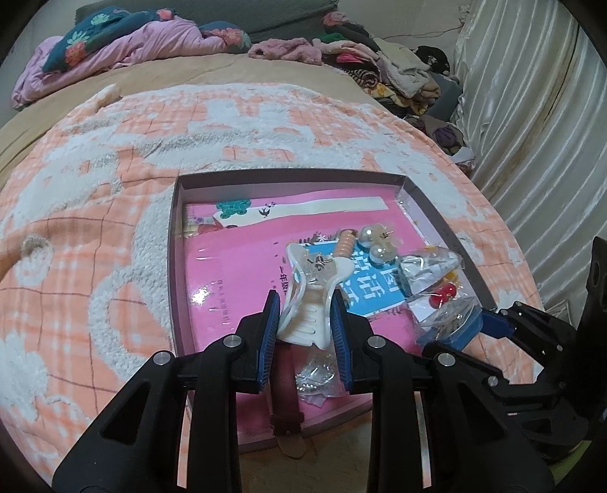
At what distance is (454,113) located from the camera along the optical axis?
4.479 ft

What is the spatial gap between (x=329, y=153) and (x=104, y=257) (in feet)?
1.141

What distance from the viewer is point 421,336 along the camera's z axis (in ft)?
0.402

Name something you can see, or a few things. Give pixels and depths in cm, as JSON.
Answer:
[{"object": "dark red strap", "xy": [286, 383], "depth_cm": 10.5}, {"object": "shallow box tray", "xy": [173, 243], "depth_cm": 15.9}]

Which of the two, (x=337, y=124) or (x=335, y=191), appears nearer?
(x=335, y=191)

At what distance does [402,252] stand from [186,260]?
22.8cm

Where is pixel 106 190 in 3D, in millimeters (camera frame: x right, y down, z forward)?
(-228, -59, 195)

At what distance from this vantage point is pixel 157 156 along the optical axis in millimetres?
255

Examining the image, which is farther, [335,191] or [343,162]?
[343,162]

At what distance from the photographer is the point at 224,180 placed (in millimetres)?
220

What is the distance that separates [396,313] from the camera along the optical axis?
202 millimetres

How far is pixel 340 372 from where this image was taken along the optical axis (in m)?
0.076

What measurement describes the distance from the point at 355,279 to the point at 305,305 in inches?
4.15

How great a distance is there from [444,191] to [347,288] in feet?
1.154

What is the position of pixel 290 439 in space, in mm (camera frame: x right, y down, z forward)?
(-7, 105, 91)

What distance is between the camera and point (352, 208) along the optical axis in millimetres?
280

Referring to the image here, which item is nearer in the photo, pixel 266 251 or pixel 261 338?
pixel 261 338

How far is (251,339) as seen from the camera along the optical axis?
0.267ft
